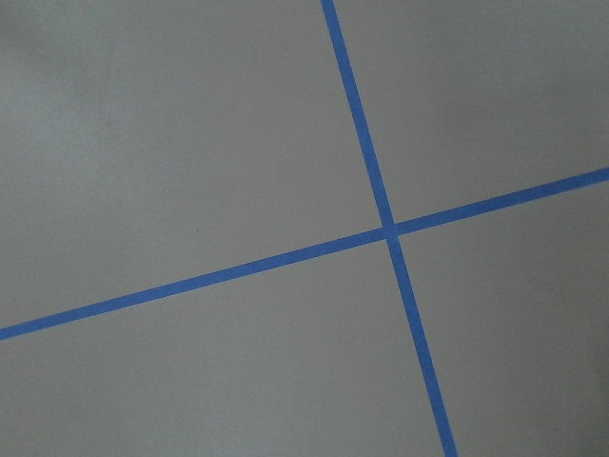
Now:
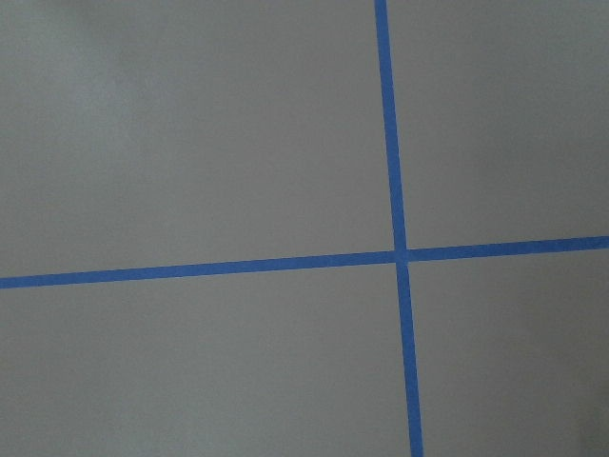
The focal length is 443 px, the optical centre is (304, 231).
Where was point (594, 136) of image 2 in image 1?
[557, 77]
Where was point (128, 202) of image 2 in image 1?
[112, 229]
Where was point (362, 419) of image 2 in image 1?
[382, 398]
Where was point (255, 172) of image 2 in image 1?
[231, 176]
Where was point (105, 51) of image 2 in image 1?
[59, 85]
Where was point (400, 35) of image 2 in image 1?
[348, 14]
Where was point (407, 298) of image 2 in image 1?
[404, 271]
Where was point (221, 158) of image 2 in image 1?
[194, 169]
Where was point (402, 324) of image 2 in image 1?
[403, 298]
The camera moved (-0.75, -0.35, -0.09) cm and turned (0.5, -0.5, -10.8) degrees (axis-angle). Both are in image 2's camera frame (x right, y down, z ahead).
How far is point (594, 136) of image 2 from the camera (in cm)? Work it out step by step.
Same point in image 1: (557, 77)
Lens distortion: small
Corrected for the turn = (557, 77) rotated by (-0.5, 0.5, 10.8) degrees = (586, 131)
Parallax in x = 586 - 594 = -8 px, too small to triangulate
Depth by eye ≈ 34.8 cm
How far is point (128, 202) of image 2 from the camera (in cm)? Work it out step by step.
Same point in image 1: (112, 229)
Lens distortion: small
Corrected for the turn = (112, 229) rotated by (-0.5, 0.5, 10.8) degrees = (120, 197)
Parallax in x = 120 - 128 = -8 px, too small to triangulate
Depth by eye ≈ 39.3 cm
